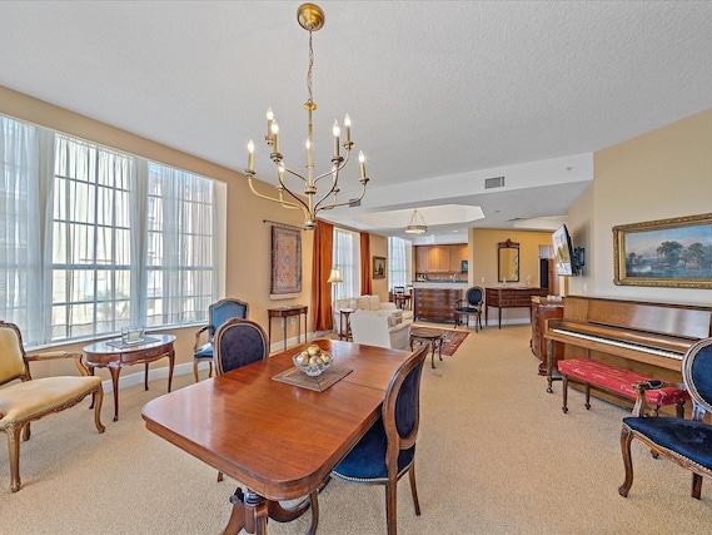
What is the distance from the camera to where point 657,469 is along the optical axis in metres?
2.01

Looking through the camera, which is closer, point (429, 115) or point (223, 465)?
point (223, 465)

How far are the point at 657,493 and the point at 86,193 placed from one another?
518 cm

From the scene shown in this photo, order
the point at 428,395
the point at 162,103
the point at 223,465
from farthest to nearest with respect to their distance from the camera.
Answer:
1. the point at 428,395
2. the point at 162,103
3. the point at 223,465

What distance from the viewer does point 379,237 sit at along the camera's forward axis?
8.53 m

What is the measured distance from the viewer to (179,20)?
5.61 ft

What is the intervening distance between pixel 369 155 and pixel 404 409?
304cm

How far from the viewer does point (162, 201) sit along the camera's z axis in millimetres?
3595

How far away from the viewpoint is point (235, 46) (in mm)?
1908

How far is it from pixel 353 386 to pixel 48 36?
113 inches

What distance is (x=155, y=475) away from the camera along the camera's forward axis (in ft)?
6.37

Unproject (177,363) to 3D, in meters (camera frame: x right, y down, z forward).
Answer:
(-2.25, 1.21, 3.70)

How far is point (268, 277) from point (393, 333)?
2.26 metres

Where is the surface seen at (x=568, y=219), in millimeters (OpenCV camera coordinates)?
(3767, -845, 5179)

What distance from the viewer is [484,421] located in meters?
2.66

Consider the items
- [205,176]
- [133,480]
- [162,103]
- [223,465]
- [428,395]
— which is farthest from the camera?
[205,176]

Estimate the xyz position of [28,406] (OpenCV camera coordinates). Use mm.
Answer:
(-2103, 890, 1898)

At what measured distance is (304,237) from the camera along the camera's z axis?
5.65 meters

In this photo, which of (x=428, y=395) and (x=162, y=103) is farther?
(x=428, y=395)

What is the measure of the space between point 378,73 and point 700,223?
314 cm

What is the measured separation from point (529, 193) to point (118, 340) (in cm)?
524

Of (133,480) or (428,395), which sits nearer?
(133,480)

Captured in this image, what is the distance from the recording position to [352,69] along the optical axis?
212 cm
